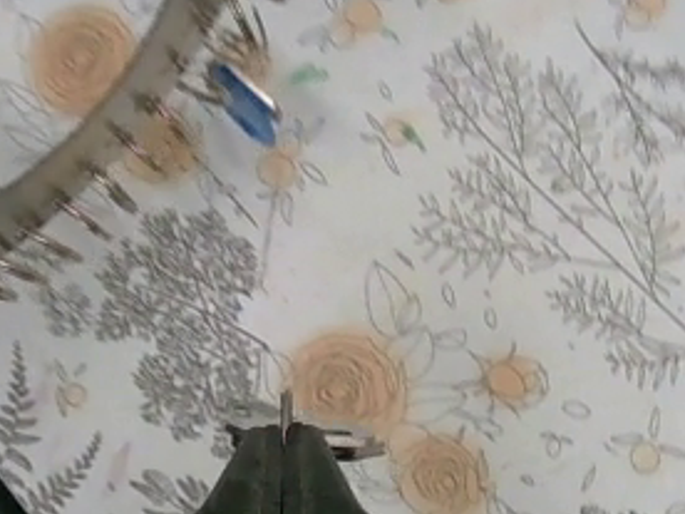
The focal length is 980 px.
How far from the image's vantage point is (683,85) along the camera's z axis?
32.6cm

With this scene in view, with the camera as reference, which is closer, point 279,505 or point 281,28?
point 279,505

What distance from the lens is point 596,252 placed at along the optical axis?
320 millimetres

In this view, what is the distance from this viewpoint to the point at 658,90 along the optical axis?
0.326m

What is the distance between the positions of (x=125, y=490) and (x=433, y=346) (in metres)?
0.113

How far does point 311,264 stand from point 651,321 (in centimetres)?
11.1

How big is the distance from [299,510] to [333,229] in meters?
0.227

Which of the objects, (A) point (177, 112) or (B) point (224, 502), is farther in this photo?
(A) point (177, 112)

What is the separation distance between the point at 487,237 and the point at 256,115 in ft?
0.283

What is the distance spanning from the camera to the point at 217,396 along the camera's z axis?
322mm

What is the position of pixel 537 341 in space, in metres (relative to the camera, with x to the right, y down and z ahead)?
(0.062, 0.028, 0.317)

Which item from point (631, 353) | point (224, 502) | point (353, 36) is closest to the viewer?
point (224, 502)

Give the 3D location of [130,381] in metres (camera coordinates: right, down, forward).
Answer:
(-0.072, 0.042, 0.325)

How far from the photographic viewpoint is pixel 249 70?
335mm

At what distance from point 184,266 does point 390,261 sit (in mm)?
69

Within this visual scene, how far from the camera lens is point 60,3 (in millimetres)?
347

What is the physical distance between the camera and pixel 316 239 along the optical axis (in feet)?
1.074

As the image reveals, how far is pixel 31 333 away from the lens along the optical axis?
0.330 meters

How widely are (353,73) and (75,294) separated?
121 millimetres

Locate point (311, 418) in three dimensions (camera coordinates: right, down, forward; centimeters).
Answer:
(-1.0, 5.3, 31.9)

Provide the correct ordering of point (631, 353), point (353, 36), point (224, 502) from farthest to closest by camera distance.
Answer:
point (353, 36) > point (631, 353) > point (224, 502)

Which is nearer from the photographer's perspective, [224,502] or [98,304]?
[224,502]

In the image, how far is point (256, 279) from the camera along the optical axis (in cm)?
32.7
